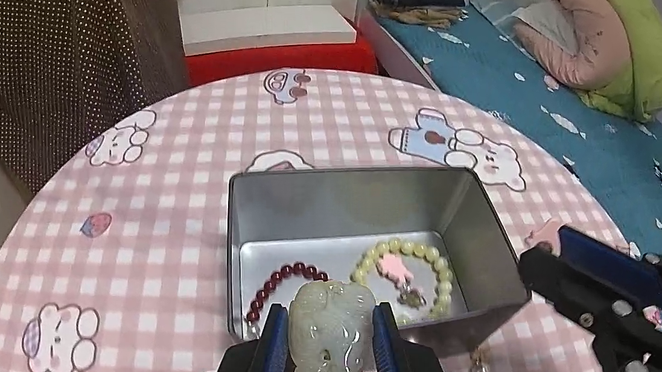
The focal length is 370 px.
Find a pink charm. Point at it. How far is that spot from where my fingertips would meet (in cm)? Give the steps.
Where the fingertips would meet: pixel (333, 318), depth ~ 13.1 cm
Pink charm: pixel (390, 264), depth ~ 24.1 cm
Forward = object depth - fingertip depth = 24.1 - 13.1 = 11.0 cm
Right of the fingertips ~ 3.7 cm
Down from the fingertips ~ -0.6 cm
Distance = sqrt(forward**2 + right**2 + down**2) = sqrt(11.0**2 + 3.7**2 + (-0.6)**2) = 11.6 cm
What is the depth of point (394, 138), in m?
0.34
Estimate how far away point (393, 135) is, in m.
0.34
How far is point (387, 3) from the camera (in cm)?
121.7
